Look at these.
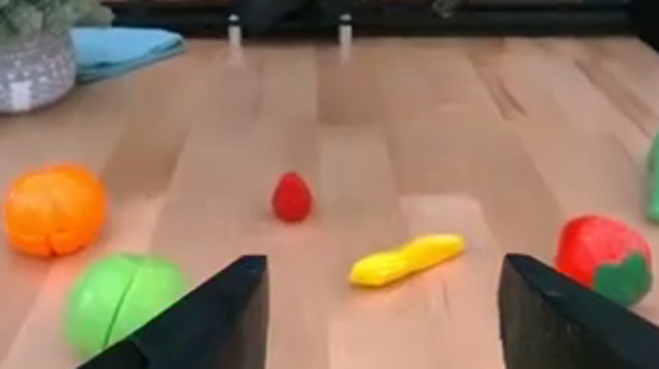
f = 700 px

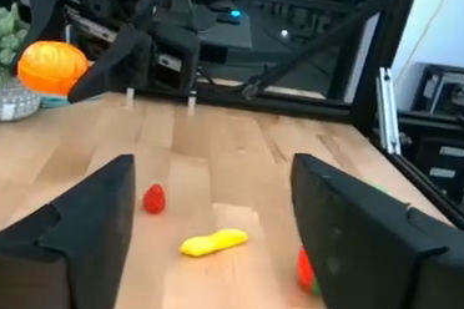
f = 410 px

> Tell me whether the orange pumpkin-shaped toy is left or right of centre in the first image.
left
